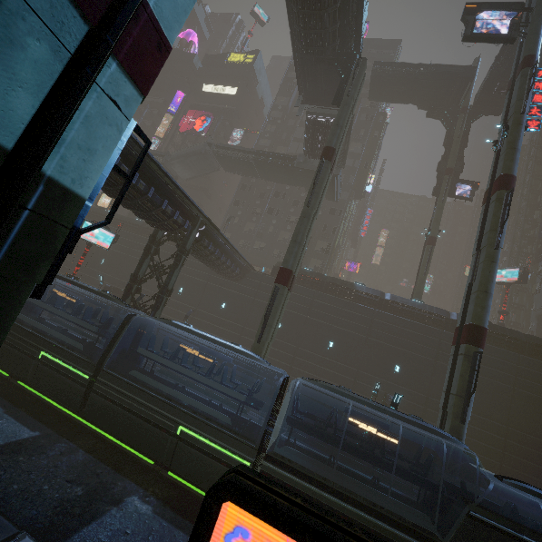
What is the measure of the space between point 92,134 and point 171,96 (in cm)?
6972

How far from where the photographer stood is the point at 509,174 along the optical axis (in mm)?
16586

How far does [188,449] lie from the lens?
38.4ft

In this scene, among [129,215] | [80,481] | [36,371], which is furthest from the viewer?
[129,215]

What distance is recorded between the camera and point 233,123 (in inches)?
2196

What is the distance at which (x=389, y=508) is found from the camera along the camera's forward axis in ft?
31.8

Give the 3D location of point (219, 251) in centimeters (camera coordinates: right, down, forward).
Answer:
(-444, -166, 2476)

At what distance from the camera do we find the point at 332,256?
1766 inches

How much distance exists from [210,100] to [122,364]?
57889 mm

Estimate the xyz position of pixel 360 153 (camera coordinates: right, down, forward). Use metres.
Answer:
(14.43, -18.88, 46.40)

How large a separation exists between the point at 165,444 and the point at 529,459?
91.5 feet

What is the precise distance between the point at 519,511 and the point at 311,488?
803cm

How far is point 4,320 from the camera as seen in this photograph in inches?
154

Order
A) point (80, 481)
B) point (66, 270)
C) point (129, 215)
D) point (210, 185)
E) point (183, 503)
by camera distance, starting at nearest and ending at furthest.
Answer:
point (80, 481)
point (183, 503)
point (66, 270)
point (129, 215)
point (210, 185)

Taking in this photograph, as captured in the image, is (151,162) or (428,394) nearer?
(151,162)

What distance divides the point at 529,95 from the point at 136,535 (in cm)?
2897

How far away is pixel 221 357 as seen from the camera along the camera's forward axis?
14.9 metres

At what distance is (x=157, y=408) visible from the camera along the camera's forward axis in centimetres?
1237

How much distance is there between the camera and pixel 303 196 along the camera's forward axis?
46.4 meters

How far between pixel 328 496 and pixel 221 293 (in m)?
24.0

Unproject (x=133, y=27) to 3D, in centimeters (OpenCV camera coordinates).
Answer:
(-207, -367, 427)

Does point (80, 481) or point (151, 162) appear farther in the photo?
point (151, 162)

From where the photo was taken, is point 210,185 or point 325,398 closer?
point 325,398
